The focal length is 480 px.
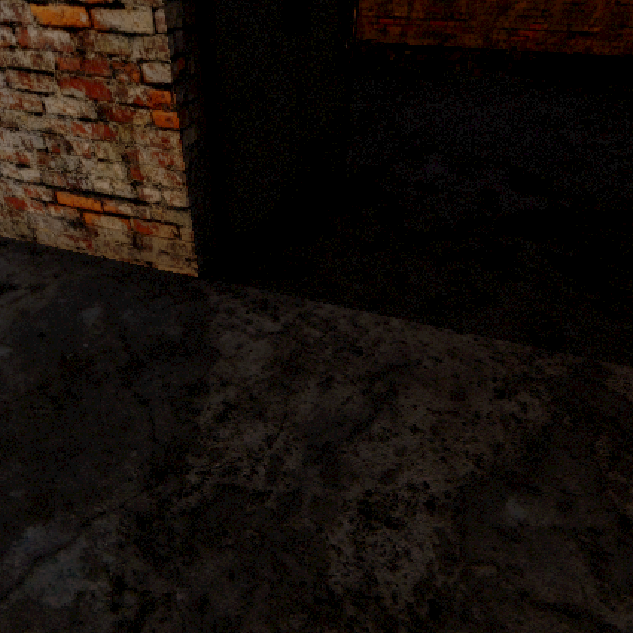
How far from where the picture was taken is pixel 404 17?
378 inches

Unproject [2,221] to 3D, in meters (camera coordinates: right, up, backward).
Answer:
(-2.00, 0.60, -2.94)

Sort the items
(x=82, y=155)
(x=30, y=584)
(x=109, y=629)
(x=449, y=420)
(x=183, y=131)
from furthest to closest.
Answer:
1. (x=82, y=155)
2. (x=183, y=131)
3. (x=449, y=420)
4. (x=30, y=584)
5. (x=109, y=629)

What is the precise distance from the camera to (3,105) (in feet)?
8.05

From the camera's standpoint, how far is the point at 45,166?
2.59m

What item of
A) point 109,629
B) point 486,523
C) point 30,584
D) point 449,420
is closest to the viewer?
point 109,629

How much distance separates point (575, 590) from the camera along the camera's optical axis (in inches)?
55.3

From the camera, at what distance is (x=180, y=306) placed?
97.4 inches

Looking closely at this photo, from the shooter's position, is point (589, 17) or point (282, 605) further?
point (589, 17)

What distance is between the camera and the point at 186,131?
2311mm

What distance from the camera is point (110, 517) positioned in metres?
1.49

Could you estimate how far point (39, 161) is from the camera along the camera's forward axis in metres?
2.59

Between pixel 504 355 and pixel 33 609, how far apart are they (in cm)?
207

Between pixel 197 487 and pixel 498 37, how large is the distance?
404 inches

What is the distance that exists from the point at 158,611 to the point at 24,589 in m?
0.41

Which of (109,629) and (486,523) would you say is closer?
(109,629)

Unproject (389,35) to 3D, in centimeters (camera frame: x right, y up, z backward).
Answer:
(136, 539, -982)

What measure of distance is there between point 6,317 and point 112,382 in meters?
0.81

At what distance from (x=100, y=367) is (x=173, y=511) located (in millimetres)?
850

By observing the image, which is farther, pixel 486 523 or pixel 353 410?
pixel 353 410

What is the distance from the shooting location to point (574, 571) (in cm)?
145

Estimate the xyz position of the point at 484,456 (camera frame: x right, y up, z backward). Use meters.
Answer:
(0.62, -0.53, -1.79)

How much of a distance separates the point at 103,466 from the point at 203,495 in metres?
0.40
